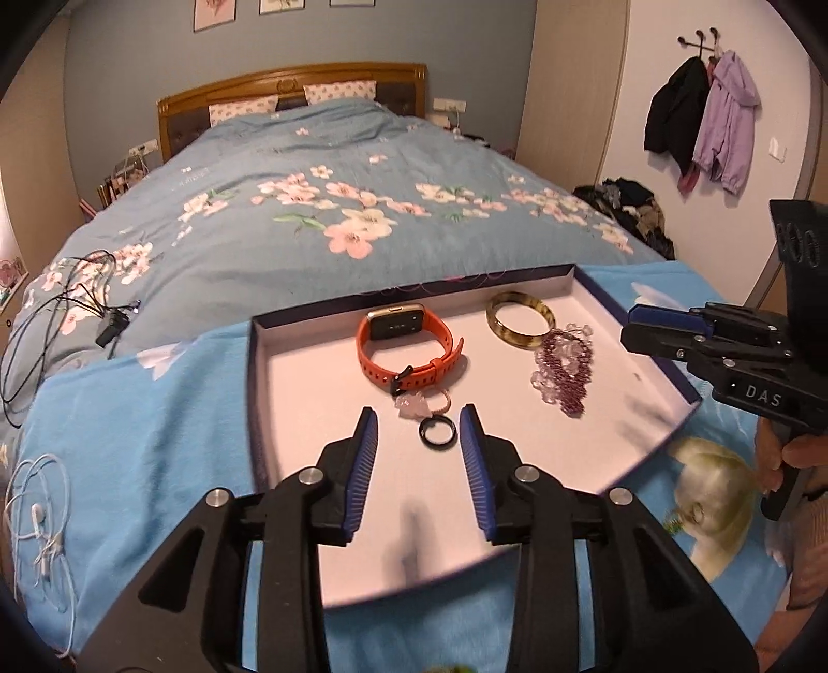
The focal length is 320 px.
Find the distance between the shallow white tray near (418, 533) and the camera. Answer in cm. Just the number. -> 14.0
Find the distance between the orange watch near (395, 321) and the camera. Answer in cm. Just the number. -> 22.6
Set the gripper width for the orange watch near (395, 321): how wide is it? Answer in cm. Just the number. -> 6.7
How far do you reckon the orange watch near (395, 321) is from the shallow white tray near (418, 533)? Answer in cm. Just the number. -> 14.1
